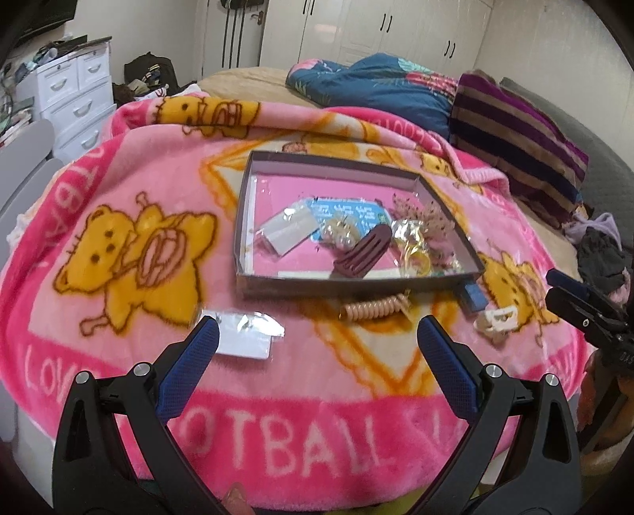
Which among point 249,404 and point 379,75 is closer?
point 249,404

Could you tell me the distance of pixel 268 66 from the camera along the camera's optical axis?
6.426 ft

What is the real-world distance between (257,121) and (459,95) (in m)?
0.568

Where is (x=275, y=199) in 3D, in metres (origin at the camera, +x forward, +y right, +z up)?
(0.323, -0.057, 0.072)

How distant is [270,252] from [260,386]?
139 millimetres

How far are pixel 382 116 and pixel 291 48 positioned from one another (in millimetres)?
2200

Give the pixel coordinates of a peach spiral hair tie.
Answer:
[373,310]

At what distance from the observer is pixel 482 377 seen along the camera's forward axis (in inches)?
2.41

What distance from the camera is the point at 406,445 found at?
14.8 cm

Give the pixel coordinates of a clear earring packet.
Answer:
(248,335)

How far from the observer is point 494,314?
0.772 feet

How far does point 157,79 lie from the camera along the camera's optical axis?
1.245 metres

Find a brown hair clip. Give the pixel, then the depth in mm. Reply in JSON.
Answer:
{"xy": [363, 252], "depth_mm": 277}

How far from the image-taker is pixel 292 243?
0.270 metres

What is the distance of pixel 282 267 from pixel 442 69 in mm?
3052

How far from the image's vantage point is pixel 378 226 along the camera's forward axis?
0.974ft

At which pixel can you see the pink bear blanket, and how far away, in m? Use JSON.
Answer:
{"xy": [119, 238], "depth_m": 0.226}

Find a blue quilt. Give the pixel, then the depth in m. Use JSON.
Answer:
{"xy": [377, 87], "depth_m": 0.574}

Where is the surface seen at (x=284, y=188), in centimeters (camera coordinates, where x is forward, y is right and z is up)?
(34.4, -4.7, 9.3)

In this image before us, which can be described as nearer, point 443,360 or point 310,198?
point 443,360

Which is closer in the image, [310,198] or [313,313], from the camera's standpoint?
[313,313]

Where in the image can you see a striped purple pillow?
(515, 139)

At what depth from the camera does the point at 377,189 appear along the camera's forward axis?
398 millimetres
